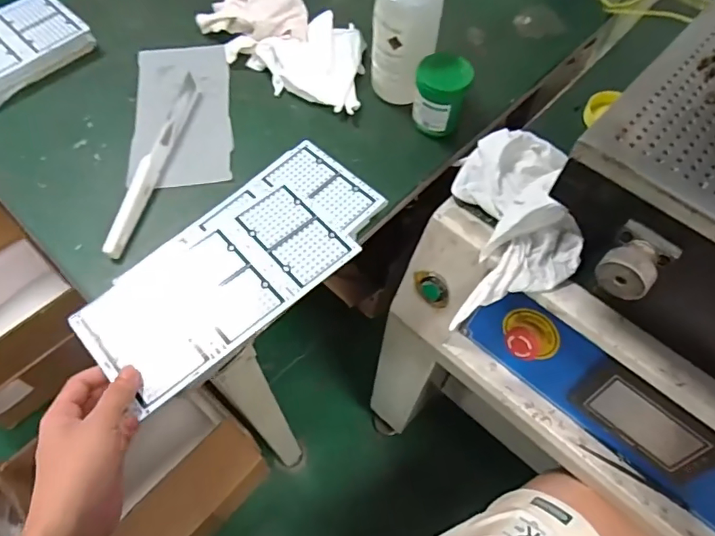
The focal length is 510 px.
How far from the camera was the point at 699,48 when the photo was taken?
15.87 inches

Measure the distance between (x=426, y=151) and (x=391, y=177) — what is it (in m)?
0.06

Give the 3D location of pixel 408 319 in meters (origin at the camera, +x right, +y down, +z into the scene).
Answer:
(0.065, 0.065, 0.641)

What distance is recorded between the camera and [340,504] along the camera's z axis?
1059 mm

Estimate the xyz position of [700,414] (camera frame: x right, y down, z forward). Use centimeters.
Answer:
(30.6, 13.1, 45.3)

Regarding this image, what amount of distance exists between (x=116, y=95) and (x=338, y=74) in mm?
282

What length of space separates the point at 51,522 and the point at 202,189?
0.35m

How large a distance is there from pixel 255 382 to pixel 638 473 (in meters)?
0.43

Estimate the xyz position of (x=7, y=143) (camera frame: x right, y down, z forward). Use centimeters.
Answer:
(-40.1, -14.2, 58.2)

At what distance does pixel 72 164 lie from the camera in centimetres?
57.7

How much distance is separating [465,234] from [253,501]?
80.0 centimetres

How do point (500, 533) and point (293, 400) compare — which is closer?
point (500, 533)

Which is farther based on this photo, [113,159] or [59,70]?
[59,70]

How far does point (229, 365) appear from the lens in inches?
19.60

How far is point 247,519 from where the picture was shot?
103.4 cm

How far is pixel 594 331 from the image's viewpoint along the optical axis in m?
0.48

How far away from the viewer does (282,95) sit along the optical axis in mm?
641

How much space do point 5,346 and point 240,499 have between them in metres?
0.52

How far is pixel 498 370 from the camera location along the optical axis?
0.61 metres

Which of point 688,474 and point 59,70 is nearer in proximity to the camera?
point 688,474

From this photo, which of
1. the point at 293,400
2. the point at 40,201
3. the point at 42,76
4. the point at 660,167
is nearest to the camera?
the point at 660,167

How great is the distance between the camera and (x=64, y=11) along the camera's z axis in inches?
25.96

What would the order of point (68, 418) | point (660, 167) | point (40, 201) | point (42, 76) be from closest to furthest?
point (660, 167), point (68, 418), point (40, 201), point (42, 76)
